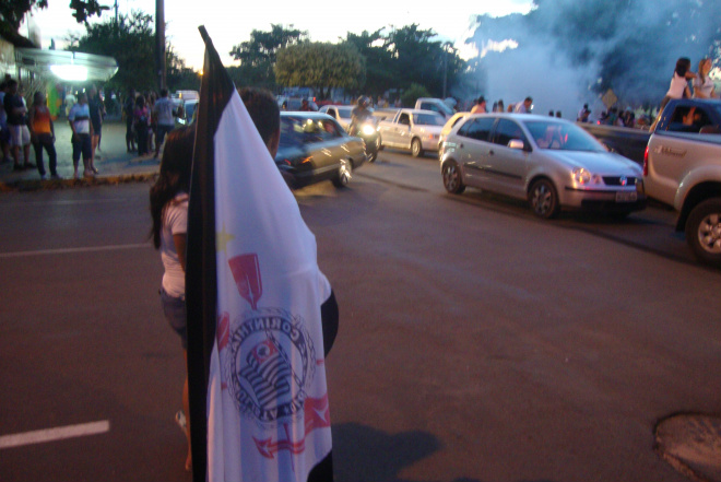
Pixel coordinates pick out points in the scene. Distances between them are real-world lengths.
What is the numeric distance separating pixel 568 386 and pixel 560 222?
642cm

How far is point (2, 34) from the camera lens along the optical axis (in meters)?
18.7

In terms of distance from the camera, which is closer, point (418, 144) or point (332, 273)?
point (332, 273)

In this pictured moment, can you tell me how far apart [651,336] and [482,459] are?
2.55 metres

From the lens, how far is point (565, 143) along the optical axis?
11070 millimetres

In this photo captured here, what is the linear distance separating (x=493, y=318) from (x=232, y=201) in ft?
13.2

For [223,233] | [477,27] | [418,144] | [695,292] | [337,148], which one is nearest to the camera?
[223,233]

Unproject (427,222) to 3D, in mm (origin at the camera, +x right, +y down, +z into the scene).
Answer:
(1042, -288, 9875)

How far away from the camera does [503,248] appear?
8.22 m

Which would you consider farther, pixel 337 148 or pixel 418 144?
pixel 418 144

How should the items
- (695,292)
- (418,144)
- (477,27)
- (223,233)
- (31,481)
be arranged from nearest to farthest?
(223,233)
(31,481)
(695,292)
(418,144)
(477,27)

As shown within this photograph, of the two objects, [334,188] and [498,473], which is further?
[334,188]

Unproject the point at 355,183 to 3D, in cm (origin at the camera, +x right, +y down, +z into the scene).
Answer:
(-11, -132, 1450)

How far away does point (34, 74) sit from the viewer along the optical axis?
28203 mm

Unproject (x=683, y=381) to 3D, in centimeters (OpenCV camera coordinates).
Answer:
(220, 96, 434)

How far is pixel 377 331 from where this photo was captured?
518 centimetres

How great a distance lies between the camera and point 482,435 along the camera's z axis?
3.61 meters

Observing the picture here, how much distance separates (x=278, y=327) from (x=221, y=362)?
0.70ft

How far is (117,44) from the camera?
44281 millimetres

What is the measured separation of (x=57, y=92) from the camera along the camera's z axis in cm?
3588

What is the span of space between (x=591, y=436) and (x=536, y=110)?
4127cm

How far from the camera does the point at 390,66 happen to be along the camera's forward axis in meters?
56.6

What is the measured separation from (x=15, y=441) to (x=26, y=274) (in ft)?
12.0
